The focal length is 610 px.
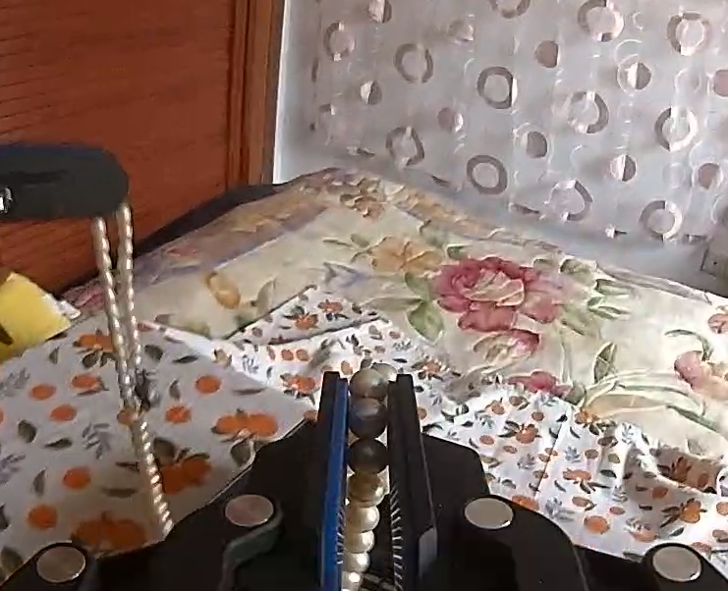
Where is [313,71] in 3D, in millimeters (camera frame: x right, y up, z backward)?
(-202, 892, -2295)

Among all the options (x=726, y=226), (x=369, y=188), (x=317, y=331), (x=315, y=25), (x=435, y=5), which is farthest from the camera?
(x=315, y=25)

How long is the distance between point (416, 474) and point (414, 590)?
2.0 cm

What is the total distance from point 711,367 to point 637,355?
162mm

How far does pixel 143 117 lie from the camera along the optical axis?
1130 mm

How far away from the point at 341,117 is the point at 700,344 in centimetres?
167.3

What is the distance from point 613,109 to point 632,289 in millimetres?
893

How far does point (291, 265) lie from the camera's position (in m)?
1.166

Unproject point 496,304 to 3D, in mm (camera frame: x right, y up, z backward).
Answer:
(260, -20, -1174)

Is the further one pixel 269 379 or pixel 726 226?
pixel 726 226

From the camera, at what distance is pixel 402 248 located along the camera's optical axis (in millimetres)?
1338

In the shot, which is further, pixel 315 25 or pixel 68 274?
pixel 315 25

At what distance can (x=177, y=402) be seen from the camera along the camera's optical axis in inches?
17.74

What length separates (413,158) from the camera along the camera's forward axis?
2270 mm

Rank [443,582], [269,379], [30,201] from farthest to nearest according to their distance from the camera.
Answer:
[269,379], [30,201], [443,582]

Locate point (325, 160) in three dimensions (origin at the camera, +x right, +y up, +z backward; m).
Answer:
(-0.157, 0.551, -2.433)

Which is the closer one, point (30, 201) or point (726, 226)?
point (30, 201)

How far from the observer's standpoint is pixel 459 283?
4.044 feet

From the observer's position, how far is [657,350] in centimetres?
105.4

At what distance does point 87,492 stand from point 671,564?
38.0 centimetres

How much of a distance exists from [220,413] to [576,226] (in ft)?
6.193

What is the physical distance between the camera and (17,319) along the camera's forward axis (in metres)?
0.632

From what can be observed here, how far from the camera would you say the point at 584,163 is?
198.0cm
